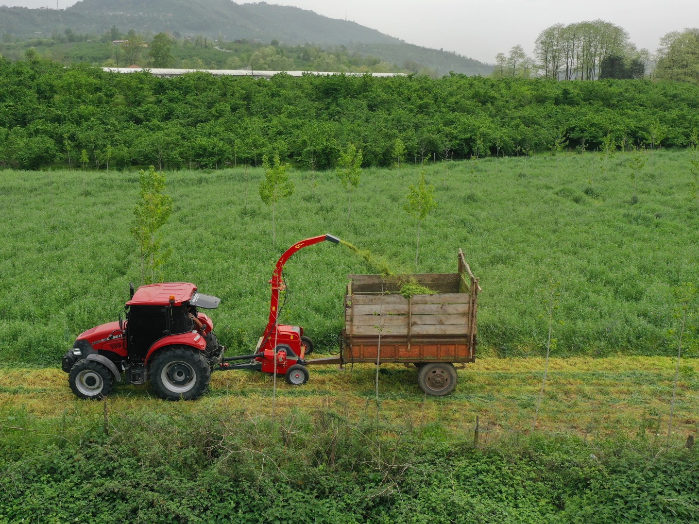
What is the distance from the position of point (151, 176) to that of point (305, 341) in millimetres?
6550

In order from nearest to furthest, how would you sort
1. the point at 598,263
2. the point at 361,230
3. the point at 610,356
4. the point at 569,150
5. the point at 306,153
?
1. the point at 610,356
2. the point at 598,263
3. the point at 361,230
4. the point at 306,153
5. the point at 569,150

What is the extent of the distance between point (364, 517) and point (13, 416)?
5.76 meters

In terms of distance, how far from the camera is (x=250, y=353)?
39.8 ft

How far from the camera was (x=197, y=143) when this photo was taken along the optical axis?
34.7m

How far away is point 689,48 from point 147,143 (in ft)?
228

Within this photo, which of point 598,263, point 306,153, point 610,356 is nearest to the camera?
point 610,356

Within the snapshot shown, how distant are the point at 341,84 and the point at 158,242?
133 feet

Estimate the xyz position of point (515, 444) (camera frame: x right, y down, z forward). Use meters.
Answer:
(2.47, 2.73, 8.67)

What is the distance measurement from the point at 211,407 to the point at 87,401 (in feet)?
8.40

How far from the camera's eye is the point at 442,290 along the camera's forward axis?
12214 millimetres

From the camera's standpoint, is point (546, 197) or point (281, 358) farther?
point (546, 197)

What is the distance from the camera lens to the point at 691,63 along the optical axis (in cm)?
7232

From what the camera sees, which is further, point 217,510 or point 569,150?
point 569,150

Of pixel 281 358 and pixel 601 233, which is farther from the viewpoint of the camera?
pixel 601 233

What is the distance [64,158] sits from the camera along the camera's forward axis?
115ft

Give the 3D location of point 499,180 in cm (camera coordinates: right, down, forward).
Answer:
(775, -421, 3003)

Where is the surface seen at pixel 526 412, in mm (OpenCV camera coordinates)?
(3134, 2663, 10300)

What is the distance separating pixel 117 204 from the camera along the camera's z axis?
81.8 feet

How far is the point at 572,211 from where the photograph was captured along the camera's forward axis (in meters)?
24.0

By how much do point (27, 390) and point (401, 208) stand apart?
55.5 ft

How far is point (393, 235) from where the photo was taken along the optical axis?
816 inches

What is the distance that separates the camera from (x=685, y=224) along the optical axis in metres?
22.3
